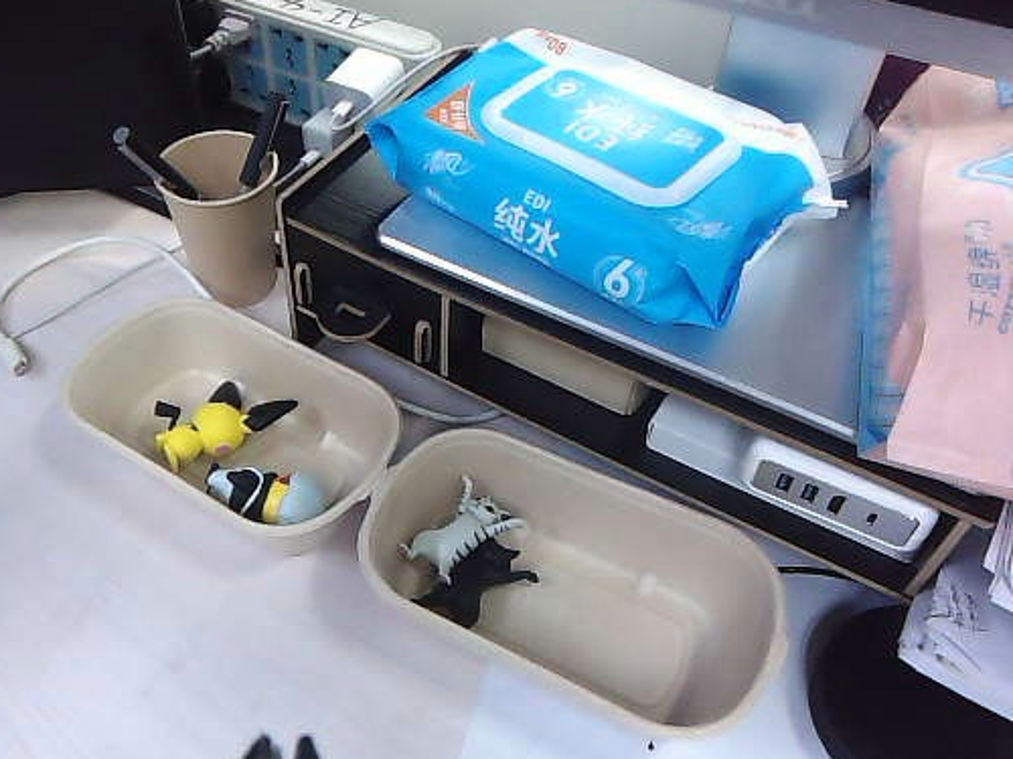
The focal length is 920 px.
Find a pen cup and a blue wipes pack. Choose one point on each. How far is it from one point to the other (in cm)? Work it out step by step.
Pen cup: pixel (227, 227), depth: about 55.7 cm
Blue wipes pack: pixel (622, 175), depth: about 42.6 cm
Offset in the image plane: about 20.4 cm
Depth offset = 55.7 - 42.6 = 13.1 cm
Distance = sqrt(offset in the image plane^2 + depth offset^2) = sqrt(20.4^2 + 13.1^2) = 24.2 cm
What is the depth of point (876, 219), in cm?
41.7
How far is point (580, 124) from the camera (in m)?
0.450
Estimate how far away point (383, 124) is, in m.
0.478
